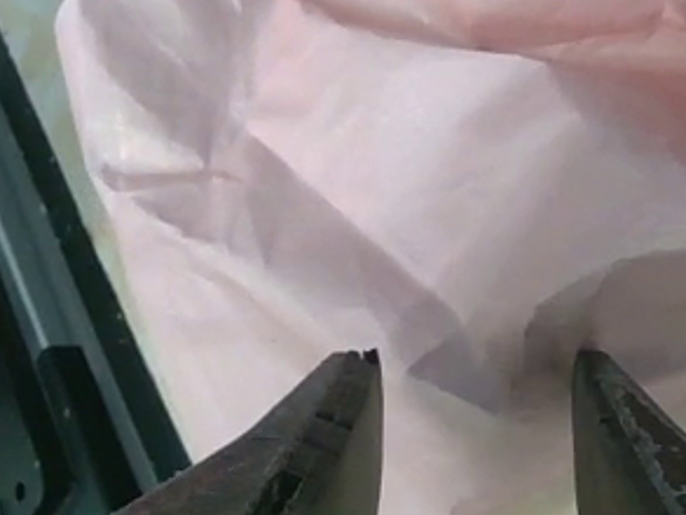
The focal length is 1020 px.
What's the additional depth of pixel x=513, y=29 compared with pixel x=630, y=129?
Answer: 31 millimetres
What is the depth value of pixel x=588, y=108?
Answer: 138 millimetres
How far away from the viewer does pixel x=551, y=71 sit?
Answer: 145 millimetres
